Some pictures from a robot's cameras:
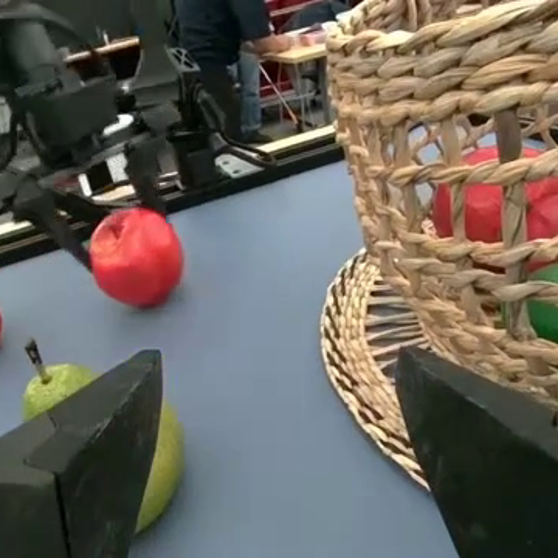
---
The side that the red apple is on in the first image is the left.
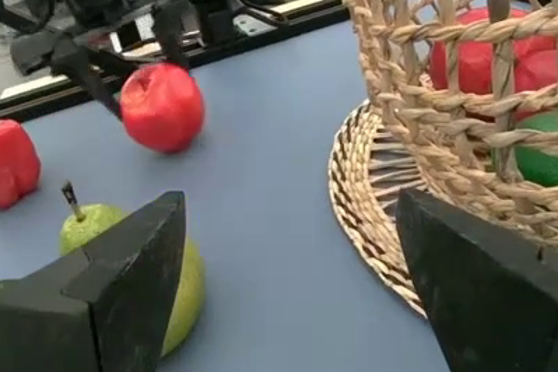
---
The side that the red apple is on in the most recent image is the left.
